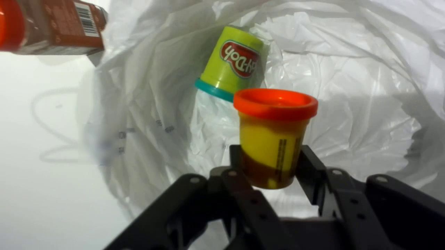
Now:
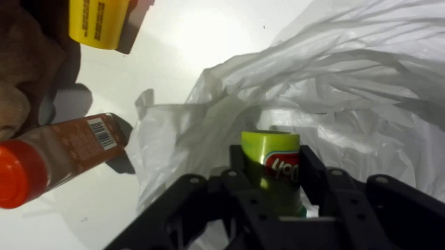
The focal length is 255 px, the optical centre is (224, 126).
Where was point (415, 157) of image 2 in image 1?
[357, 111]
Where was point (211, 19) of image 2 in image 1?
out of view
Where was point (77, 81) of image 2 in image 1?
out of view
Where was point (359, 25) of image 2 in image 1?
out of view
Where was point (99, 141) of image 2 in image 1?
[82, 25]
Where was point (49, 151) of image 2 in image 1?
[30, 11]
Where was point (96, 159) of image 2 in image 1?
[76, 40]
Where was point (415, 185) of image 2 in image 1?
[349, 136]
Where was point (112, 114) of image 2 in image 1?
[101, 8]
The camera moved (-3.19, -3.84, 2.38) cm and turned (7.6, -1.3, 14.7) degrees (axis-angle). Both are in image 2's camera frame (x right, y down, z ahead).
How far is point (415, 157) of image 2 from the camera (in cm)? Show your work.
Same point in image 1: (357, 111)
Lens distortion: small
Corrected for the turn = (357, 111) rotated by (-7.6, 1.3, -14.7) degrees = (359, 110)
Parallax in x = 359 - 415 = -56 px
Pixels from centre = 359 - 224 = 135 px
Depth = (focal length · move right - pixels from centre · move ahead) / parallax = (255 · (-3.19) - 135 · 2.38) / (-56) = (-813.45 - 321.3) / (-56) = -1134.75 / (-56) = 20.3 cm
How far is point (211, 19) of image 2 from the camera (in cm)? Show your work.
Same point in image 1: out of view, so can't triangulate
Depth by eye ≈ 21.5 cm
